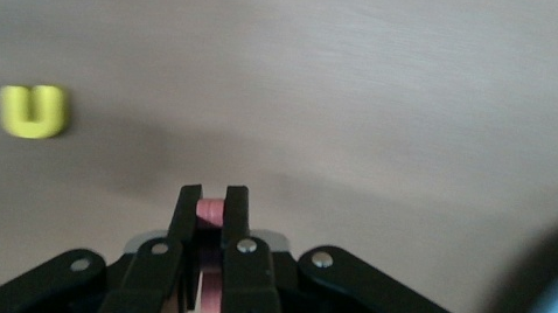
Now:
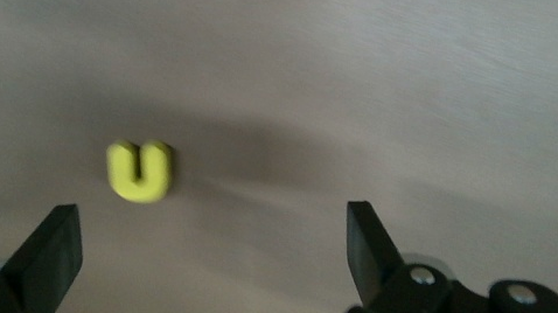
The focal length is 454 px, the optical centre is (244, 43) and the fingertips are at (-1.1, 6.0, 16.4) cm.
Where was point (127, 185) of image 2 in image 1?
[17, 123]
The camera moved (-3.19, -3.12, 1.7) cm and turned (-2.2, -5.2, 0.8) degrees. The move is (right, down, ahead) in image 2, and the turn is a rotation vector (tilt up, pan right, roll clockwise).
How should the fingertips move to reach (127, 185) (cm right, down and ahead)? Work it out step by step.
Same point in image 1: (17, 123)
Lens distortion: small
Corrected for the turn = (17, 123) rotated by (2.2, 5.2, -0.8) degrees = (69, 105)
Parallax in y = 105 - 185 = -80 px
Pixels from centre = 105 - 43 = 62 px
Depth = (focal length * move down - pixels from centre * move ahead) / parallax = (454 * (-3.12) - 62 * 1.7) / (-80) = (-1416.48 - 105.4) / (-80) = -1521.88 / (-80) = 19.0 cm
Right of the camera = (x - centre x) * depth / focal length = (127 - 244) * 19.0 / 454 = -4.9 cm
Down from the camera = (y - centre y) * depth / focal length = (185 - 43) * 19.0 / 454 = 5.9 cm
From the fingertips = (right, down, depth) - fingertips = (-4.9, 5.9, 19.0) - (-1.1, 6.0, 16.4) = (-3.8, -0.1, 2.6) cm
Would closing now pinch that exact spot? no
